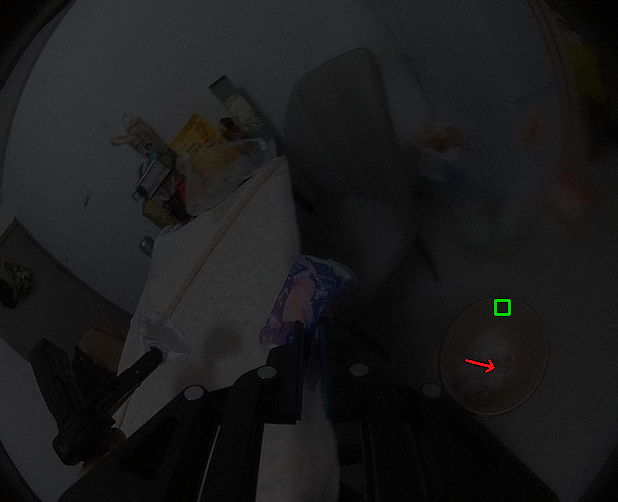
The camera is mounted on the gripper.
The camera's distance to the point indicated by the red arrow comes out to 17.6 inches.
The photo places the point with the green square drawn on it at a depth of 14.7 inches.
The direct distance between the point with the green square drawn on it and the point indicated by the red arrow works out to 8.5 inches.
